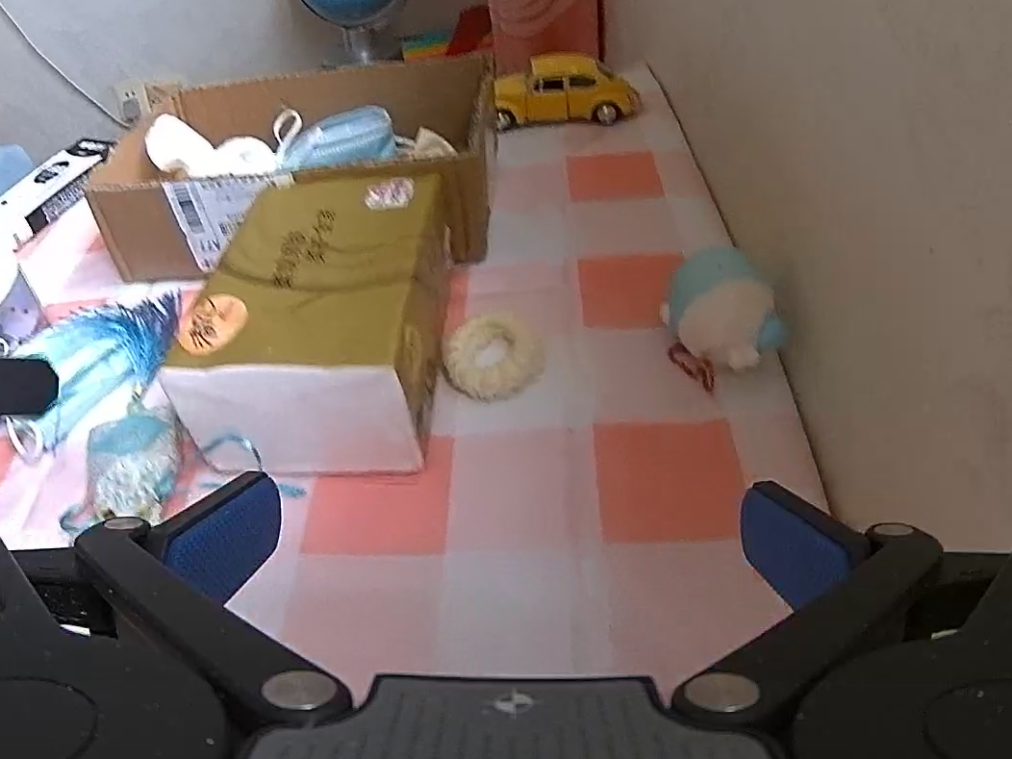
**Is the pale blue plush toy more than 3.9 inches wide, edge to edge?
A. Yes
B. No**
B

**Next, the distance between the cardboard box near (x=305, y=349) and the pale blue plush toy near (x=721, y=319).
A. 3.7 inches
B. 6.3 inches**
B

